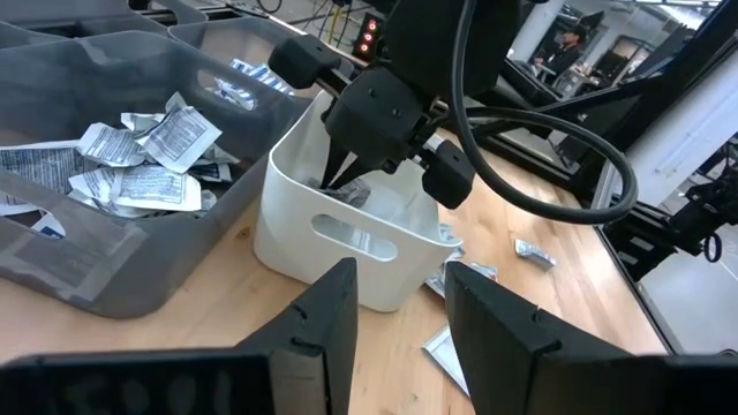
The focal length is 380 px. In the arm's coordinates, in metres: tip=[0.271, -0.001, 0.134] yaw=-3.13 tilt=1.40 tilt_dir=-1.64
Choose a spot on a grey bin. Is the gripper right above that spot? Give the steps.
Grey bin: at (70, 258)
Going straight down, the gripper lands: below the picture
Offset right in the picture ≈ -0.121 m
Offset up in the picture ≈ 0.051 m
Picture right, in the arm's axes = (cos(yaw), sin(yaw)) = (cos(-3.13), sin(-3.13)) = (-1.000, -0.012)
Picture up, in the arm's axes = (-sin(yaw), cos(yaw)) = (0.012, -1.000)
Move = offset right × picture right + offset up × picture up = -0.121 × (-1.000, -0.012) + 0.051 × (0.012, -1.000) = (0.122, -0.050) m
New position = tip + move = (0.271, -0.001) + (0.122, -0.050) = (0.393, -0.051) m
Distance to move = √(0.122² + (-0.050)²) = 0.132 m
Lined up (within 0.02 m)? 0.132 ≥ 0.02, so no
